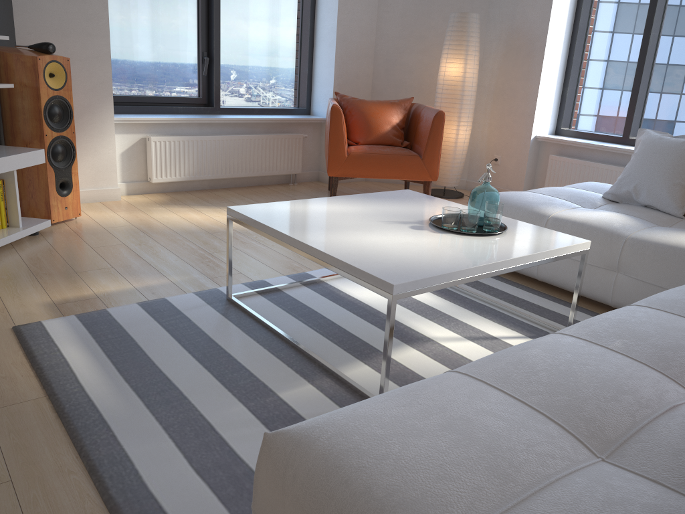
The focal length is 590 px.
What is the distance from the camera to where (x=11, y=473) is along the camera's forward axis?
154 centimetres

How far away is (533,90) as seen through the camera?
5039 mm

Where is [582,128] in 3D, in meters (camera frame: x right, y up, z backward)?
(2.11, 1.13, -5.23)

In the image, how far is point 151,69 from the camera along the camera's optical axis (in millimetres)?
4794

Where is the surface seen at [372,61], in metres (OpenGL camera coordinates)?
(0.28, 1.82, -5.53)

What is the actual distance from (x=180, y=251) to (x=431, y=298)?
1.46 m

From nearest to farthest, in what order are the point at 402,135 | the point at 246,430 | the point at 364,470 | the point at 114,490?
the point at 364,470
the point at 114,490
the point at 246,430
the point at 402,135

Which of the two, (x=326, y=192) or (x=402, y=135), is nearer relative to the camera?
(x=402, y=135)

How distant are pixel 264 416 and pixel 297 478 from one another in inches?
33.3

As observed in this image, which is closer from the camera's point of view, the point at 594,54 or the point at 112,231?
the point at 112,231

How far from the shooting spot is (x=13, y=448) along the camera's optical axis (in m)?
1.64

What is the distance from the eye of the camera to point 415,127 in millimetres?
4892

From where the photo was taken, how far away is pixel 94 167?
4.29 m

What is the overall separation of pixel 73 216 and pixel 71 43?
46.8 inches

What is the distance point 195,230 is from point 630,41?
3765 mm

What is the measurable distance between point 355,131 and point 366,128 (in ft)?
0.31

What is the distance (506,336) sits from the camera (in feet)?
8.27

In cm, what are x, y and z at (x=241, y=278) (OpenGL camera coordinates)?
(-52, -11, -303)

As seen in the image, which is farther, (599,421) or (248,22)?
(248,22)

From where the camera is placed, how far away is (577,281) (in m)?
2.48

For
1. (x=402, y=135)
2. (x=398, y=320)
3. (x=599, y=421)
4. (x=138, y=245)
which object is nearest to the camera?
(x=599, y=421)

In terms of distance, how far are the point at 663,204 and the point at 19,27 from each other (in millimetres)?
3978

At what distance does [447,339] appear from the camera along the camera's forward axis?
2.46 m
